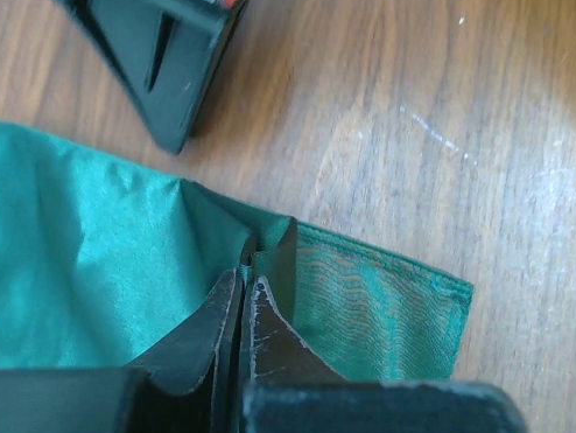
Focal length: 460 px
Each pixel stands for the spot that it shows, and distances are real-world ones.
From the point at [538, 6] to the point at [157, 50] it is 18 cm.
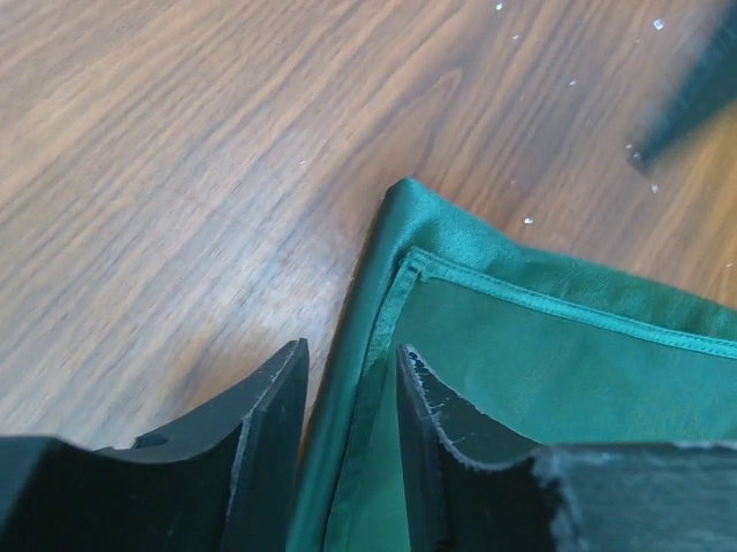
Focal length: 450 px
From the point at [419, 468] to the point at [89, 331] it is 12 cm.
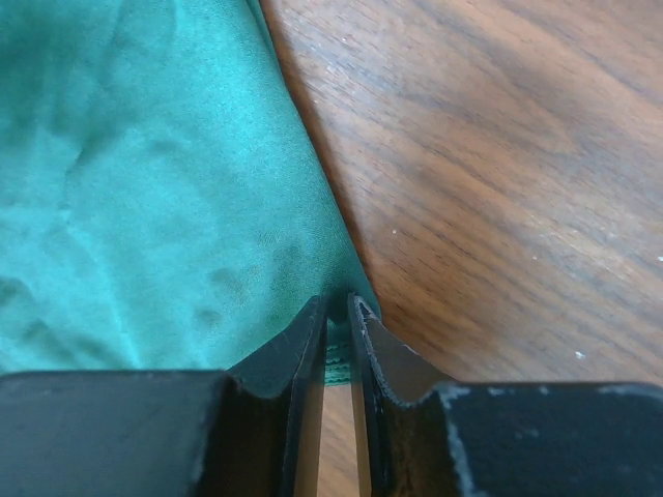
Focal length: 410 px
From the point at [115, 80] to the point at [370, 16] it is 10 cm.
